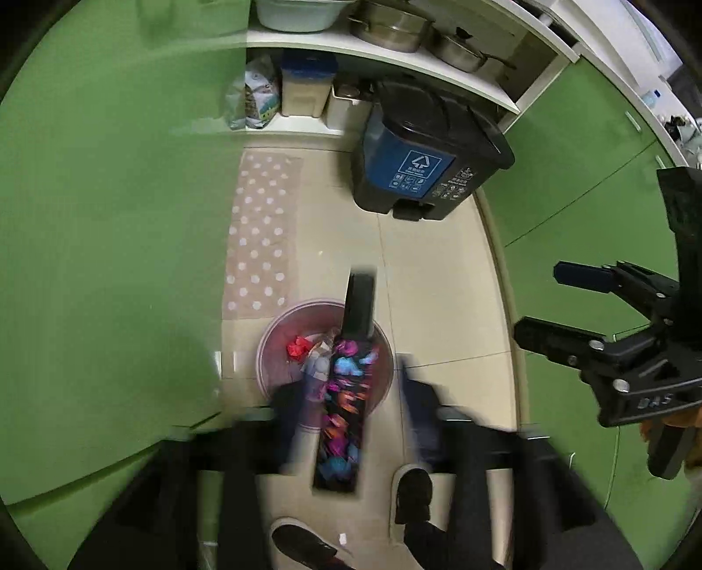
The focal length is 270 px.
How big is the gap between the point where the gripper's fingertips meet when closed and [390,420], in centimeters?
63.3

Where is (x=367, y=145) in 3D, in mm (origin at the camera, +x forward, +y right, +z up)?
(703, 41, 443)

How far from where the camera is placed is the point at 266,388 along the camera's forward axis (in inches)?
15.08

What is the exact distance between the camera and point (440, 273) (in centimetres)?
85.6

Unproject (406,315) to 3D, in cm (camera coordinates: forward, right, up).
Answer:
(78.1, 15.6, -5.4)

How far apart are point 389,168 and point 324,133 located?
33.0 centimetres

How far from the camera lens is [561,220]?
608mm

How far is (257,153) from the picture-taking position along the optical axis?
810 mm

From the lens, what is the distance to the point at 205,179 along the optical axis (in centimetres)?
40.6

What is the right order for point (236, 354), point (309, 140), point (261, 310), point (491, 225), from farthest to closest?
point (491, 225) > point (309, 140) > point (261, 310) > point (236, 354)

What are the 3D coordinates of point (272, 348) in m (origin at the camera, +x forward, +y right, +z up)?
(0.441, -0.139, -0.087)

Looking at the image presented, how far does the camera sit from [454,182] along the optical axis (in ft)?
2.271

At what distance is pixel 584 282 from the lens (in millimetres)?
155

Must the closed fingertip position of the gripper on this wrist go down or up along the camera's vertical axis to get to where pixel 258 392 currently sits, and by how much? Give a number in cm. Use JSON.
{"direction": "down", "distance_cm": 20.2}

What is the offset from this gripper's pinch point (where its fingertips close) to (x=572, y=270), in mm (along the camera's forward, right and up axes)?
(31, 174, 56)

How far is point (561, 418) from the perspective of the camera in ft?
1.940

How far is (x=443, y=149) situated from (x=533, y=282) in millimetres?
523

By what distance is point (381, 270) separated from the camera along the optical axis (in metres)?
0.802

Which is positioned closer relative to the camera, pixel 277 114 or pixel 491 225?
pixel 277 114

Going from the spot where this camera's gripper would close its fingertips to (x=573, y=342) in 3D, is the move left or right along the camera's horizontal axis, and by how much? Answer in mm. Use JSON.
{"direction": "right", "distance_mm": 103}

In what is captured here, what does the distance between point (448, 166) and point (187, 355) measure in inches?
28.05

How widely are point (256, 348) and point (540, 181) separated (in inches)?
39.01

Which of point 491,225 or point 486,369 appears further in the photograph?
point 491,225

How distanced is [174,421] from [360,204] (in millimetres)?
776

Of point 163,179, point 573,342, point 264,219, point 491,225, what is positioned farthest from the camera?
point 491,225

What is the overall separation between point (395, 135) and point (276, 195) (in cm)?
42.3
